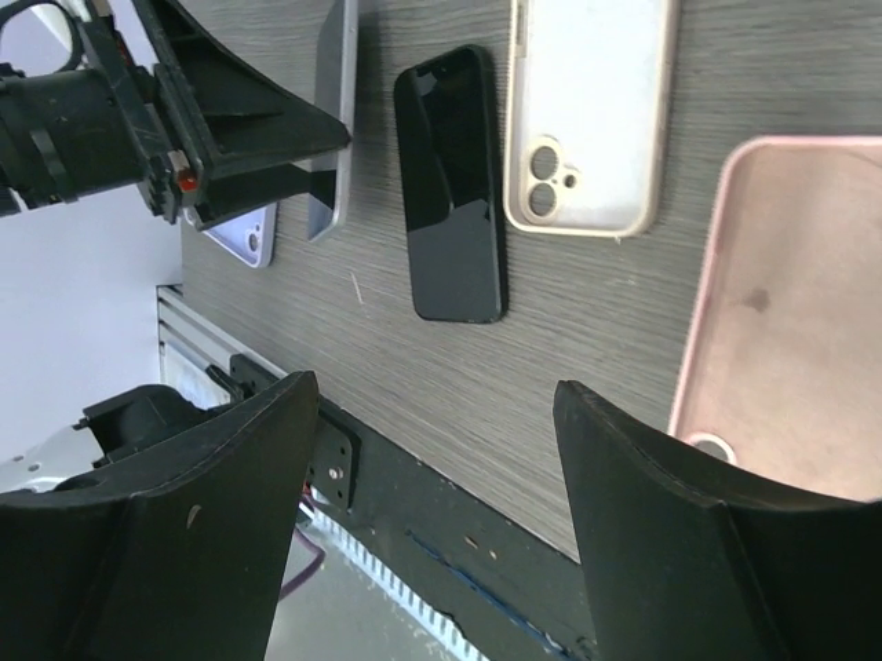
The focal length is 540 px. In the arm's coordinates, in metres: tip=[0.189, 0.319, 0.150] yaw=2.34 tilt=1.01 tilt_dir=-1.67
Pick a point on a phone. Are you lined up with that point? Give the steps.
Phone: at (445, 97)
Going straight down, the gripper lands at: (650, 335)
Offset right in the picture: about -0.115 m
Offset up in the picture: about 0.118 m
Picture right, in the arm's axes = (cos(yaw), sin(yaw)) = (cos(2.34), sin(2.34)) = (-0.696, 0.718)
Picture up, in the arm's axes = (-sin(yaw), cos(yaw)) = (-0.718, -0.696)
Move = offset right * picture right + offset up * picture up = -0.115 * (-0.696, 0.718) + 0.118 * (-0.718, -0.696) = (-0.005, -0.165) m
Goal = tip + move = (0.189, 0.319) + (-0.005, -0.165) = (0.184, 0.154) m
Distance to move = sqrt((-0.005)^2 + (-0.165)^2) = 0.165 m
Lined up (within 0.02 m)? 0.165 >= 0.02, so no
